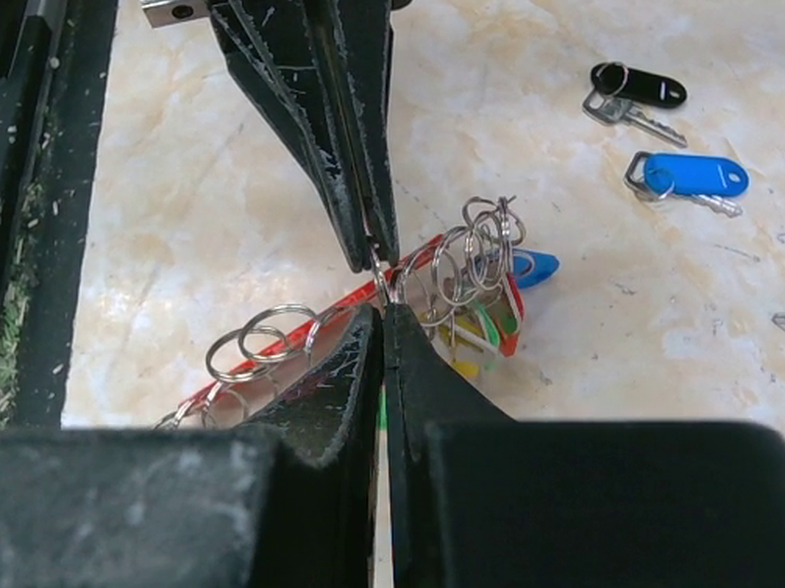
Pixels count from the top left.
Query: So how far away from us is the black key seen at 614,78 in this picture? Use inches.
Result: 12.1 in.
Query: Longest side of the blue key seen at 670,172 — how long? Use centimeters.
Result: 5.0 cm.
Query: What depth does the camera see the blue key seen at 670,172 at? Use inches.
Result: 11.0 in.
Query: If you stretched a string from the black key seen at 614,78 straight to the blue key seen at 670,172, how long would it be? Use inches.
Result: 2.3 in.
